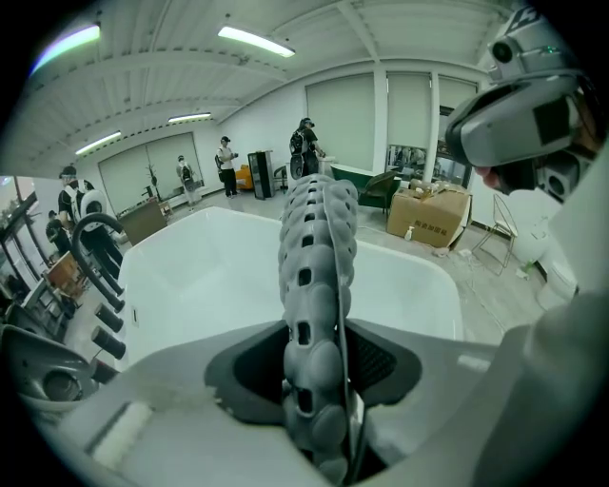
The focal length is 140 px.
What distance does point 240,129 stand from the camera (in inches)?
138.31

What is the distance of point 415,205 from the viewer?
1.20 meters

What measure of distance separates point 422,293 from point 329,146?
3.29 meters

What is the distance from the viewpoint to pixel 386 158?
7.305 ft

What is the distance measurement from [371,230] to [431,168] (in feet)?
6.05

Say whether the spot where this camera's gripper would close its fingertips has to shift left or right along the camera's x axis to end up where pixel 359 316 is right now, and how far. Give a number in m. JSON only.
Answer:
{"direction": "right", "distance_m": 0.220}

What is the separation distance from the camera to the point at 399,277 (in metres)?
0.42

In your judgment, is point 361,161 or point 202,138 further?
point 202,138

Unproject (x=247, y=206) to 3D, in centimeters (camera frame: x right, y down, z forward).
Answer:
(-126.9, -85.5, 282.4)

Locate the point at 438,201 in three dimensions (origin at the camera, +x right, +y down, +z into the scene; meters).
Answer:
(1.236, -0.442, 1.053)

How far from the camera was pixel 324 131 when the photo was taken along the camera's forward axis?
258.6 centimetres

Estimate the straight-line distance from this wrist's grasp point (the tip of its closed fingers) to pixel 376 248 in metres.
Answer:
0.38

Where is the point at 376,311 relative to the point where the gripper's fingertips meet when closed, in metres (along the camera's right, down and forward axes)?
(0.271, 0.210, 0.417)

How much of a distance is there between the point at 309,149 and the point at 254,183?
145.3cm

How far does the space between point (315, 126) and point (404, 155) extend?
77.13 inches

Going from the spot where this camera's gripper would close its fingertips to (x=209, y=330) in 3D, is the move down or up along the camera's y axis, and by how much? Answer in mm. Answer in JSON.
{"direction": "down", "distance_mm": 405}

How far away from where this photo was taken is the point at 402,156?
6.751ft

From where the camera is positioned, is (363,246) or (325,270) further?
(363,246)

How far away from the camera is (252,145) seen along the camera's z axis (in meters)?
3.59

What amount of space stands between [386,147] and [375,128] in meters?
0.40

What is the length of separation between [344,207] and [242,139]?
5.36 metres

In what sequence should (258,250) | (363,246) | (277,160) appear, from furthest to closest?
1. (277,160)
2. (258,250)
3. (363,246)

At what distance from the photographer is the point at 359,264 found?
48.3 centimetres

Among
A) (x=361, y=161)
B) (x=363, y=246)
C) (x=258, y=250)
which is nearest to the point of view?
(x=363, y=246)

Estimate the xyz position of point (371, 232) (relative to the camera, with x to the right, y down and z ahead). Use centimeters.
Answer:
(75.7, -17.8, 162.7)

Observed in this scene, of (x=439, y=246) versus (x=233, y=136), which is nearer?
(x=439, y=246)

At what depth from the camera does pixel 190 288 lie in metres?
0.86
